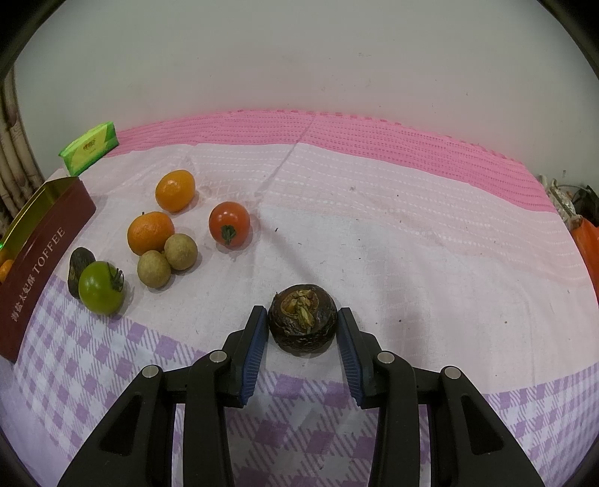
Checking: how far is the red tomato from my camera right now? Roughly is fine. about 14 cm
How much deeper does the spot at pixel column 285, row 109 sit in the image than the spot at pixel column 188, row 380? Roughly is fine. about 29 cm
